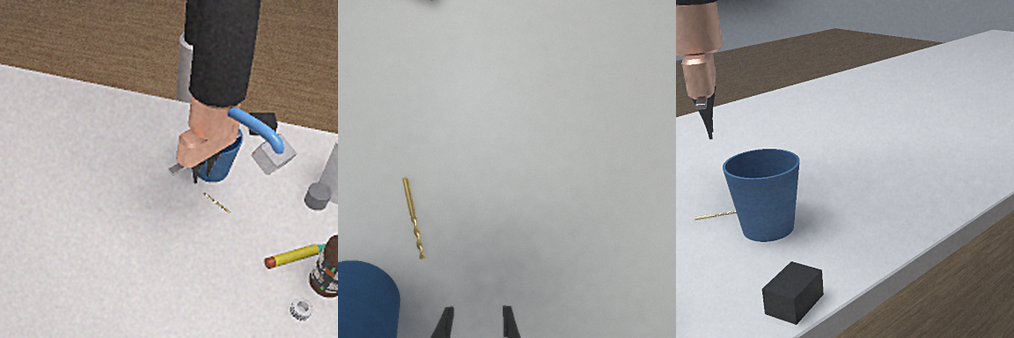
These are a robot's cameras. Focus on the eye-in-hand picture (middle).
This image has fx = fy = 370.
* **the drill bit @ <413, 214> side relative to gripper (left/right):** left
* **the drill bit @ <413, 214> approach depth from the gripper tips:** 3 inches
